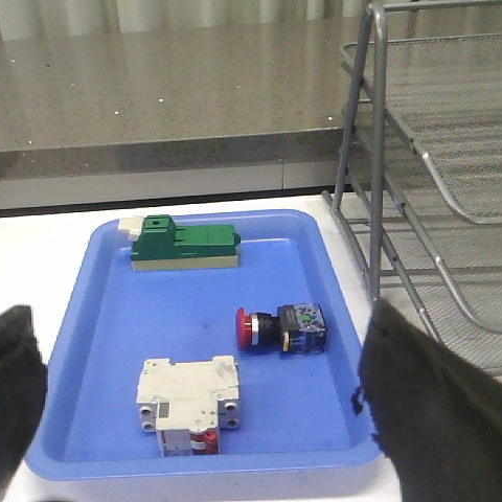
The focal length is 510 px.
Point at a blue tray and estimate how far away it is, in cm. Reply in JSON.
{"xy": [127, 316], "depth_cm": 51.2}
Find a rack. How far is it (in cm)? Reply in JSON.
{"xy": [454, 172], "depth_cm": 40.2}
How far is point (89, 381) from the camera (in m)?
0.444
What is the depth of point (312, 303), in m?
0.464
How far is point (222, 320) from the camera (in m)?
0.498
